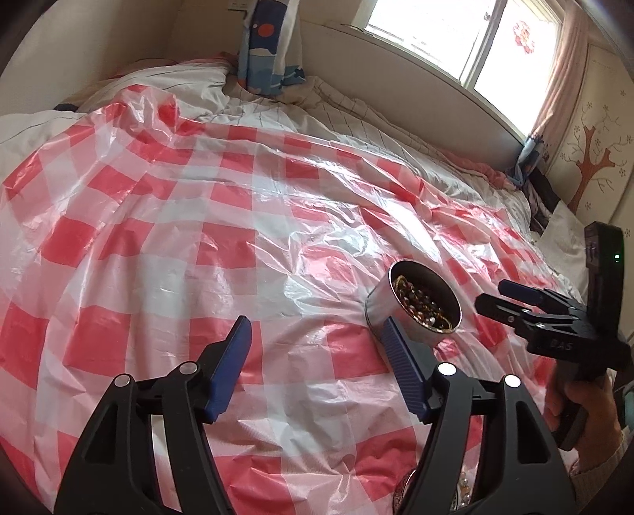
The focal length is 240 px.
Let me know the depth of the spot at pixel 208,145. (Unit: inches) 15.0
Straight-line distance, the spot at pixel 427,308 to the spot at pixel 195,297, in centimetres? 23.4
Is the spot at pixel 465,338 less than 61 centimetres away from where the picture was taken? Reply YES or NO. YES.
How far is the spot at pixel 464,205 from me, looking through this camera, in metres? 0.676
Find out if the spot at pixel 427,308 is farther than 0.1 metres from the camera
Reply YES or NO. YES.
